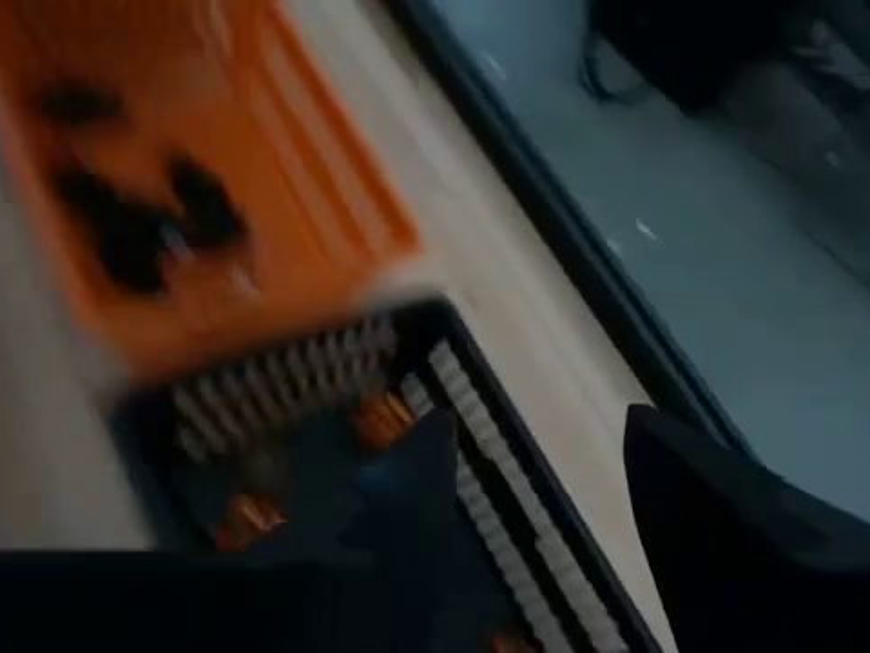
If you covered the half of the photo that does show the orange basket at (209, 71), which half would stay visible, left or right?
Right.
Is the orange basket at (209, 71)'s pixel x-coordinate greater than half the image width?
No.
